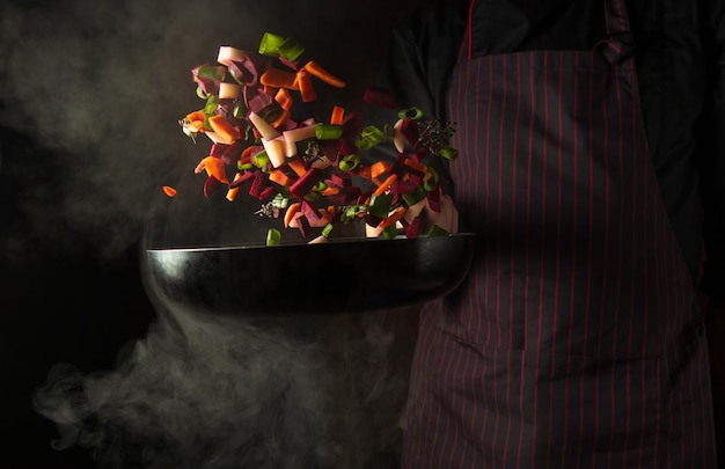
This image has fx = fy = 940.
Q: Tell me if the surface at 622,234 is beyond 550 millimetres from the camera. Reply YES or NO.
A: YES
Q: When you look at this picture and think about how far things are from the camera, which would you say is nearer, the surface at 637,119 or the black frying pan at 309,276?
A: The black frying pan at 309,276
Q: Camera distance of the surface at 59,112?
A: 1059 millimetres
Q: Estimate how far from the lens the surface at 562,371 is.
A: 1154 millimetres
